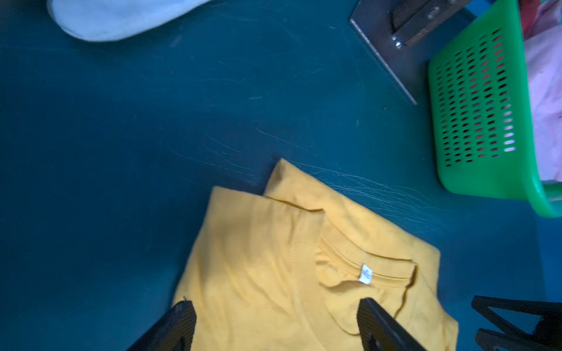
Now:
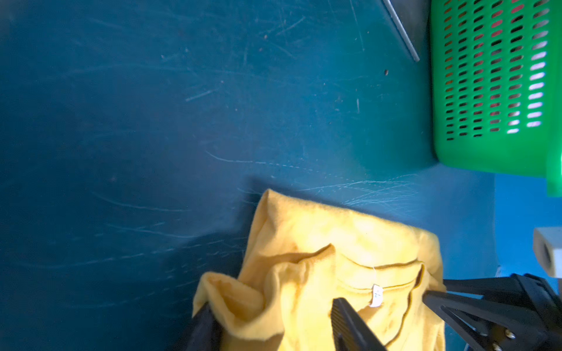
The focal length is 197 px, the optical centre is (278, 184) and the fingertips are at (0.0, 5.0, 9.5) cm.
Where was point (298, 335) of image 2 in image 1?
[291, 264]
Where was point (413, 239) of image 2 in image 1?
[406, 241]
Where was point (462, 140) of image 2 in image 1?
[457, 166]
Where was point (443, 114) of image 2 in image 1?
[441, 145]
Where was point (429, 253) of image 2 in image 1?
[426, 262]
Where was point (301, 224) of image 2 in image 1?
[302, 182]
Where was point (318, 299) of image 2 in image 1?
[306, 239]
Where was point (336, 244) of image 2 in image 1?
[327, 211]
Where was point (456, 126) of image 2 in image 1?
[452, 155]
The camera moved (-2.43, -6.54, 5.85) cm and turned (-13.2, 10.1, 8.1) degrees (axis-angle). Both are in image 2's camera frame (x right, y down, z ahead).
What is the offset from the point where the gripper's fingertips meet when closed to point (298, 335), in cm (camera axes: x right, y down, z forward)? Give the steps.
In image 1: (291, 264)
Lens distortion: small
With the camera's turn undone = (291, 264) rotated by (13.2, -10.1, -8.1) degrees = (264, 215)
Disparity in y = 215 - 335 = -120 px
Pixels from centre = 215 - 184 = 31 px
Depth = (focal length · move down - pixels from centre · move ahead) / disparity = (197 · (-6.54) - 31 · 5.85) / (-120) = (-1288.38 - 181.35) / (-120) = -1469.73 / (-120) = 12.2 cm
Right of the camera ≈ 1.3 cm
Down from the camera ≈ 8.7 cm
From the fingertips = (right, down, depth) - fingertips = (1.3, 8.7, 12.2) - (0.0, 5.0, 9.5) = (1.3, 3.7, 2.7) cm
Between the fingers? no
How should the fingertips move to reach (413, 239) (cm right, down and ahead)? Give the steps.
In image 1: (406, 241)
Lens distortion: small
With the camera's turn undone = (406, 241) rotated by (13.2, -10.1, -8.1) degrees = (361, 177)
Disparity in y = 177 - 239 = -62 px
Pixels from centre = 177 - 184 = -7 px
Depth = (focal length · move down - pixels from centre · move ahead) / disparity = (197 · (-6.54) - (-7) · 5.85) / (-62) = (-1288.38 - (-40.95)) / (-62) = -1247.43 / (-62) = 20.1 cm
Right of the camera ≈ 13.9 cm
Down from the camera ≈ 5.3 cm
From the fingertips = (right, down, depth) - fingertips = (13.9, 5.3, 20.1) - (0.0, 5.0, 9.5) = (13.9, 0.3, 10.6) cm
Between the fingers? no
